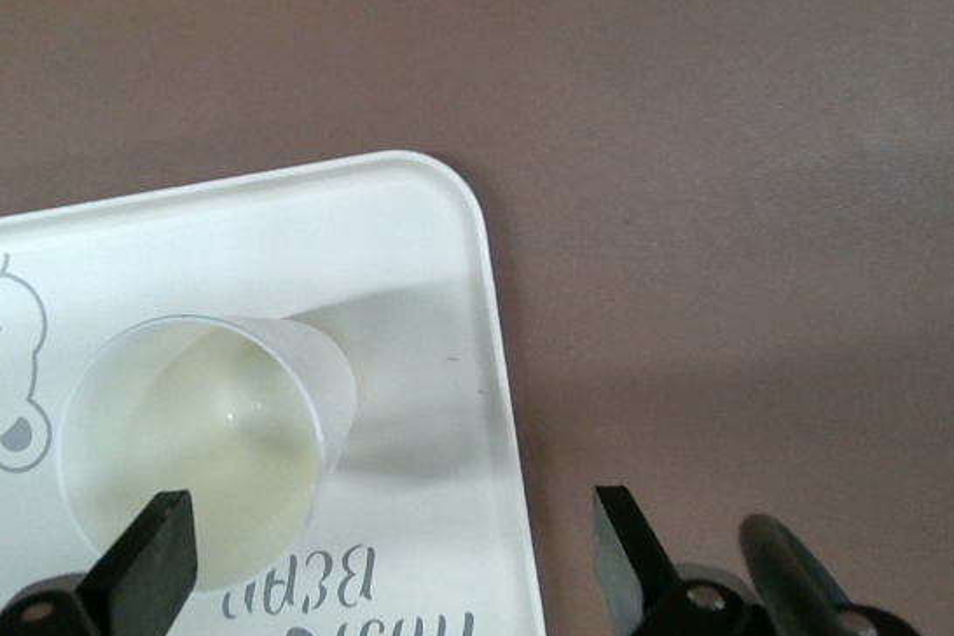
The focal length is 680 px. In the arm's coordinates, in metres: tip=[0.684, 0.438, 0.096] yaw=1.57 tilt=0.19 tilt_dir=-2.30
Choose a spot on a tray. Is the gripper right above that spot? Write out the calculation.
Tray: pixel (407, 572)
Where the gripper would land: (441, 412)
Gap right in the image ≈ -0.014 m
Gap up in the image ≈ -0.062 m
Image right, in the arm's axes = (cos(yaw), sin(yaw)) = (cos(1.57), sin(1.57)) = (0.001, 1.000)
Image up, in the arm's axes = (-sin(yaw), cos(yaw)) = (-1.000, 0.001)
Move = gap right * image right + gap up * image up = -0.014 * (0.001, 1.000) + (-0.062) * (-1.000, 0.001) = (0.062, -0.014) m
New position = tip + move = (0.684, 0.438) + (0.062, -0.014) = (0.746, 0.424) m
Distance to move = sqrt(0.062^2 + (-0.014)^2) = 0.064 m
Lined up (within 0.02 m)? 0.064 >= 0.02, so no
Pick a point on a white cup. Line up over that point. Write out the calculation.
White cup: pixel (226, 407)
Where the gripper would land: (441, 412)
Gap right in the image ≈ -0.085 m
Gap up in the image ≈ 0.001 m
Image right, in the arm's axes = (cos(yaw), sin(yaw)) = (cos(1.57), sin(1.57)) = (0.001, 1.000)
Image up, in the arm's axes = (-sin(yaw), cos(yaw)) = (-1.000, 0.001)
Move = gap right * image right + gap up * image up = -0.085 * (0.001, 1.000) + 0.001 * (-1.000, 0.001) = (-0.001, -0.085) m
New position = tip + move = (0.684, 0.438) + (-0.001, -0.085) = (0.683, 0.353) m
Distance to move = sqrt((-0.001)^2 + (-0.085)^2) = 0.085 m
Lined up before the move (within 0.02 m)? 0.085 >= 0.02, so no
